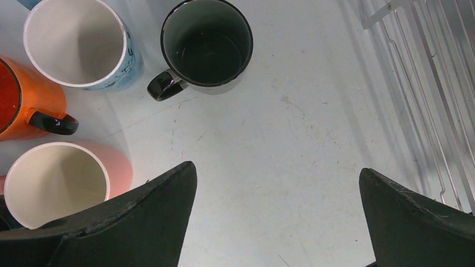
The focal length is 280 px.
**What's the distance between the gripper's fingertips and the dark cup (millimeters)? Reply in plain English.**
The dark cup is 270 millimetres away.

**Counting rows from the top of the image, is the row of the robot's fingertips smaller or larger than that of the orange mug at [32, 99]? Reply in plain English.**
The row number is larger for the robot's fingertips.

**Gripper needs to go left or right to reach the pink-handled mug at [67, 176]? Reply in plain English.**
Left!

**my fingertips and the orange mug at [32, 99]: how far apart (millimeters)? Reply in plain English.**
roughly 266 millimetres

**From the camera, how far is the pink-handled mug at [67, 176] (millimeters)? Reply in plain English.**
Maybe 314 millimetres.

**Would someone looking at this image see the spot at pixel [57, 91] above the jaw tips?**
Yes.

